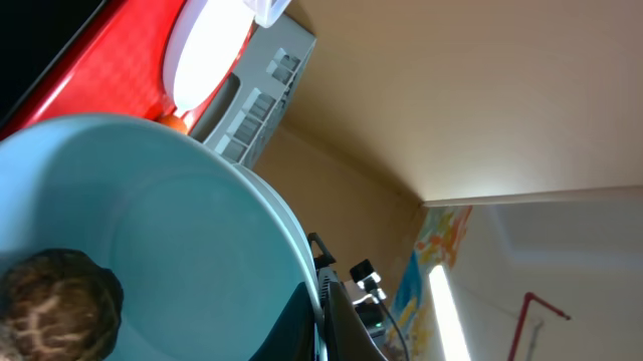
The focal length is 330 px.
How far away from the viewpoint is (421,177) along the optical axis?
1.022 metres

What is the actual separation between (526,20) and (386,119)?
1.349 ft

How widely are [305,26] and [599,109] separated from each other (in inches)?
20.29

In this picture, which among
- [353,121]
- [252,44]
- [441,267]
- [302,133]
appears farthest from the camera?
[441,267]

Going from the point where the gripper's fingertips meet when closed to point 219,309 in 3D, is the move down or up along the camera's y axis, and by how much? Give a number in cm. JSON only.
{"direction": "down", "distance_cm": 1.9}

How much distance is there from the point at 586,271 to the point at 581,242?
0.222 meters

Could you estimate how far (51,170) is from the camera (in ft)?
0.339

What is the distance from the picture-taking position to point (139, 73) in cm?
29.5

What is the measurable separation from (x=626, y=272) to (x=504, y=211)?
98.0cm

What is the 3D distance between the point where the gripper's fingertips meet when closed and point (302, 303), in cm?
1.9

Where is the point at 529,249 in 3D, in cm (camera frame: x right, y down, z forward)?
(183.9, 59.7, 286.1)

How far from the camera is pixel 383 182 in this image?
4.018 ft

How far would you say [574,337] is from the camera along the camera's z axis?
2445 mm

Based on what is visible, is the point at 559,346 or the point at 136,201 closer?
the point at 136,201

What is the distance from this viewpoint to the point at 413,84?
64.3cm

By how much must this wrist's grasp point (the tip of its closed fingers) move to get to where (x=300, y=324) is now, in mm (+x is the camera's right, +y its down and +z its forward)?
(-3, -4, -28)

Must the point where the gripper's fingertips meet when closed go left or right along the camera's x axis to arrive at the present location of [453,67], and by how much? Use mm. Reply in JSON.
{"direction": "right", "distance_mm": 225}

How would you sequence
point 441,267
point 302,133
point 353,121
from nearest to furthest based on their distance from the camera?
point 353,121
point 302,133
point 441,267

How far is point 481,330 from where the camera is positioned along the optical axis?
3002mm

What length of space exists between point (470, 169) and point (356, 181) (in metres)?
0.491

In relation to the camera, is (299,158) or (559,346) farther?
(559,346)

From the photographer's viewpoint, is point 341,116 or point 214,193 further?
point 341,116

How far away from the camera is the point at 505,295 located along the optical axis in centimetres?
293.0

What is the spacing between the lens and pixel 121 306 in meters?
0.134

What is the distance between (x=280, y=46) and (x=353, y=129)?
39.5cm

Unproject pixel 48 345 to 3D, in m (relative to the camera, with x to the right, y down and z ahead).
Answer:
(-0.098, 0.059, 0.116)

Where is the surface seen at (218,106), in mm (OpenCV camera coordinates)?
(-180, -130, 564)
